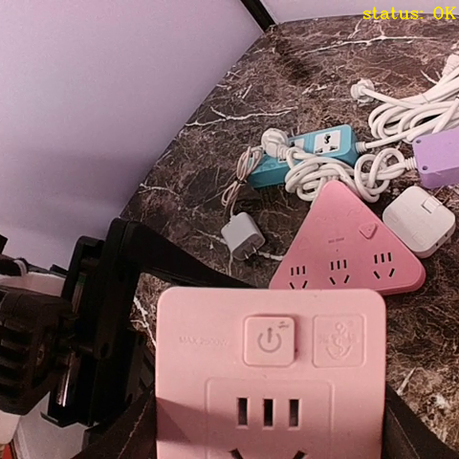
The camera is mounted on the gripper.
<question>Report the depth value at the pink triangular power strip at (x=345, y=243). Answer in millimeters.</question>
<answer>~297 mm</answer>
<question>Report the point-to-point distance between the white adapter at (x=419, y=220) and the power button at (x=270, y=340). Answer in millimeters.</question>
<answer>~260 mm</answer>
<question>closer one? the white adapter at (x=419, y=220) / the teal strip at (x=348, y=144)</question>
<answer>the white adapter</answer>
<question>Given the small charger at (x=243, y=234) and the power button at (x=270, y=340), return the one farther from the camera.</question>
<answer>the small charger</answer>
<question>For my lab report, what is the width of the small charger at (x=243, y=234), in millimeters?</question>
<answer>~43 mm</answer>
